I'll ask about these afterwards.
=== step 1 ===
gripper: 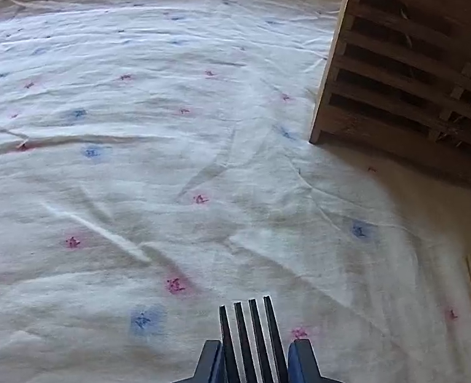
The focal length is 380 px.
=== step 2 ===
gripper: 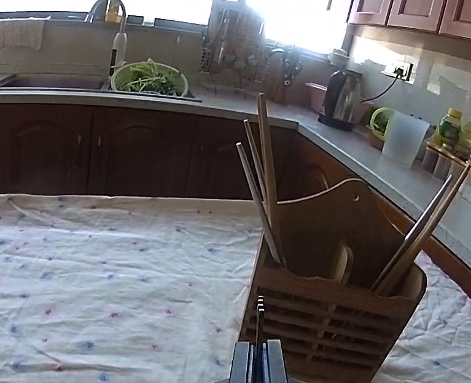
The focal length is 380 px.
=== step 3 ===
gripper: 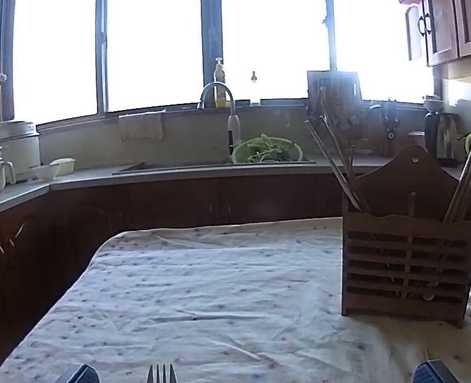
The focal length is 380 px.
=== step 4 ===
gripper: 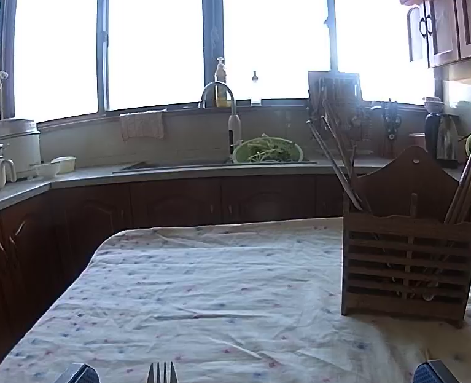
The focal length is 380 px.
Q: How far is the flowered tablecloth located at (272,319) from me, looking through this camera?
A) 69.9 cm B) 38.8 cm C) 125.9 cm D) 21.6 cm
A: B
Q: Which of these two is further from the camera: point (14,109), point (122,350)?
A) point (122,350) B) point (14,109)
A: B
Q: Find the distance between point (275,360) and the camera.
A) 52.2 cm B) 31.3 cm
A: B
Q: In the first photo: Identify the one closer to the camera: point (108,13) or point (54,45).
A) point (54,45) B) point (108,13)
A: A
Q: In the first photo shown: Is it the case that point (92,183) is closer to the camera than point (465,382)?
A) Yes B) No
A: B
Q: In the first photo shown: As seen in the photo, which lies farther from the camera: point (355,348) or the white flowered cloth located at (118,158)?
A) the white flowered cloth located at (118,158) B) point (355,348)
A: A
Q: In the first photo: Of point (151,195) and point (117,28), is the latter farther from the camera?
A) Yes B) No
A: A
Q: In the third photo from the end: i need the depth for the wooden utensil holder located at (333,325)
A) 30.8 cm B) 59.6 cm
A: A
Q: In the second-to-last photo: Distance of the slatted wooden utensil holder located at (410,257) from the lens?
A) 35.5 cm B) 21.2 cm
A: A
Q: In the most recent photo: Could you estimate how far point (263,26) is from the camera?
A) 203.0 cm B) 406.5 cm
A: A
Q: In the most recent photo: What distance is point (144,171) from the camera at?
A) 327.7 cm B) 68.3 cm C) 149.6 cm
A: C
